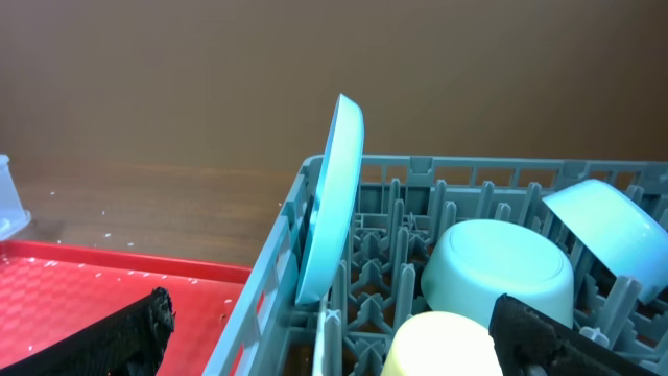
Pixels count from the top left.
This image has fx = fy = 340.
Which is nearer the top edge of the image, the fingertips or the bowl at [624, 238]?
the bowl at [624, 238]
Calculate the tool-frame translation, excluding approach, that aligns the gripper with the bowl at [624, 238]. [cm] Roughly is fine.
23 centimetres to the right; 8 centimetres down
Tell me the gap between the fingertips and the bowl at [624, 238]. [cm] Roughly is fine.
29 centimetres
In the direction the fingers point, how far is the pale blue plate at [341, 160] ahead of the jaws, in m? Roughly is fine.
0.12 metres
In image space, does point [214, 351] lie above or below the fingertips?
below
